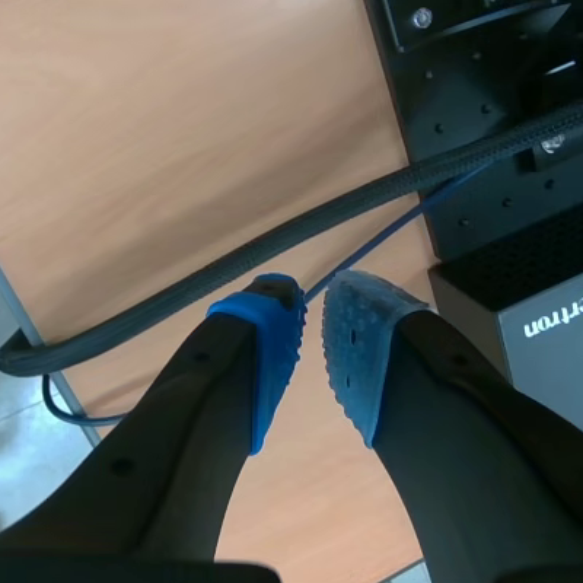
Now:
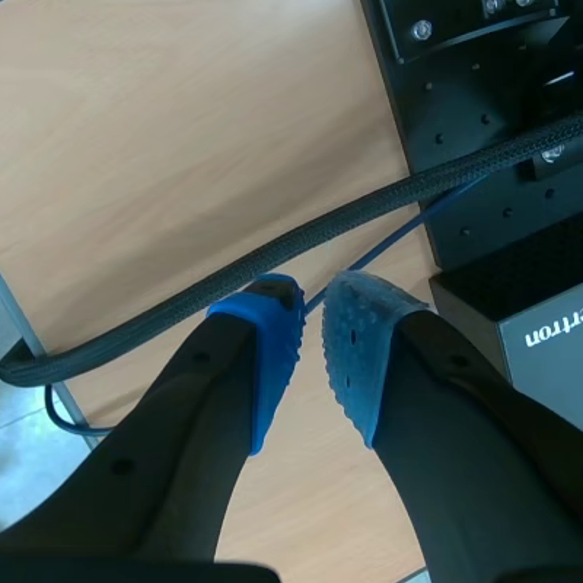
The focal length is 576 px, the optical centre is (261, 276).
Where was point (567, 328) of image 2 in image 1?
[566, 319]
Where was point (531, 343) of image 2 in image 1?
[530, 333]
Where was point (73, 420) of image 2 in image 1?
[71, 411]
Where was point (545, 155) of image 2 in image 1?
[545, 145]
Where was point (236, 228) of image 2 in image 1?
[235, 217]
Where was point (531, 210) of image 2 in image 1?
[530, 201]
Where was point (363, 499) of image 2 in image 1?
[361, 490]
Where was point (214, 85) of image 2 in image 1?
[213, 73]
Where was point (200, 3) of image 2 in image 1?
out of view
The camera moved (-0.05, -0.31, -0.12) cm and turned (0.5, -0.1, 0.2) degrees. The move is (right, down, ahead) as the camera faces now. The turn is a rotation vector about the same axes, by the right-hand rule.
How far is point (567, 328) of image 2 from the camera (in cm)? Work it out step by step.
Same point in image 1: (566, 319)
Lens distortion: small
Without the rotation = (566, 319) rotated by (-0.5, 0.1, -0.2) degrees = (568, 323)
Shift in y = 323 − 328 = -5 px, too small to triangulate
Depth by eye ≈ 31.3 cm
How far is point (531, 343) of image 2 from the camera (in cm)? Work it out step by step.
Same point in image 1: (530, 333)
Lens distortion: small
Without the rotation = (530, 333) rotated by (-0.5, 0.1, -0.2) degrees = (532, 337)
Shift in y = 337 − 343 = -6 px, too small to triangulate
Depth by eye ≈ 31.1 cm
